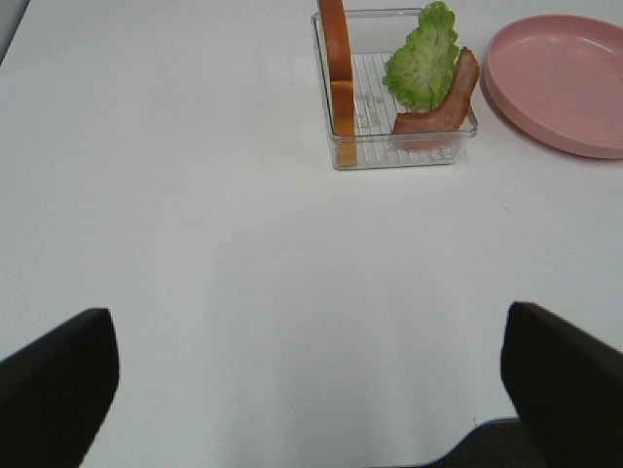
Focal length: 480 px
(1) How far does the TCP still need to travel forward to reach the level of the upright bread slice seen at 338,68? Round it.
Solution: That'd be 29 centimeters.
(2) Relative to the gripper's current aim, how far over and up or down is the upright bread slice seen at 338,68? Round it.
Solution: Shift 3 centimeters to the right and 4 centimeters up.
